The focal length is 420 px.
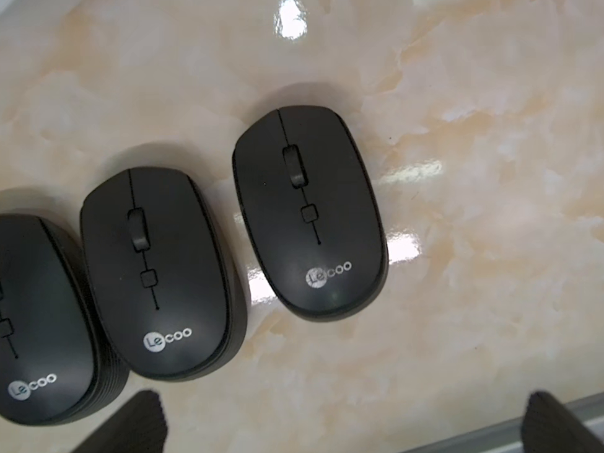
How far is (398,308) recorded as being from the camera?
224 mm

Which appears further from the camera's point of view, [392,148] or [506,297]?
[506,297]

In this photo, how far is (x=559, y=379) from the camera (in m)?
0.24

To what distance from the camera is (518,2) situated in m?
0.18

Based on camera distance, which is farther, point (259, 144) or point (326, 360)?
point (326, 360)

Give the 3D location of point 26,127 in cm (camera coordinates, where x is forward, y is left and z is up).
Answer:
(19.3, 11.9, 4.2)

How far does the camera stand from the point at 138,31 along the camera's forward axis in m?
0.18

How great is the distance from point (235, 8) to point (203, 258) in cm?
10.2

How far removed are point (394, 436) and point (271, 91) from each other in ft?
0.64

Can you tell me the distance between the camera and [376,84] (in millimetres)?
187

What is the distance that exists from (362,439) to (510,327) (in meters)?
0.10

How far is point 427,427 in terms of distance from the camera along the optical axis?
248 mm

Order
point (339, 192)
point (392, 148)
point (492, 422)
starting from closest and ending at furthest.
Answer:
point (339, 192)
point (392, 148)
point (492, 422)

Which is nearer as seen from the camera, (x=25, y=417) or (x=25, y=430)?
(x=25, y=417)

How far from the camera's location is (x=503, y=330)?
0.752ft

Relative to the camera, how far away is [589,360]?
0.24m

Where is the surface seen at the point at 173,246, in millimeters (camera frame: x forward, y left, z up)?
(184, 53, -7)

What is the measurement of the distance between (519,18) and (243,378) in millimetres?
219

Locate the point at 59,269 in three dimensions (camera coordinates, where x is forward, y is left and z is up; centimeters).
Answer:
(19.2, 10.2, -1.6)

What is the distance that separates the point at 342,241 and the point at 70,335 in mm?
122

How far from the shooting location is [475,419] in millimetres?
247

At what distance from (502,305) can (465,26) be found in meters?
0.14

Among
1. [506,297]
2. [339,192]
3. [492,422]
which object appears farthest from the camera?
[492,422]
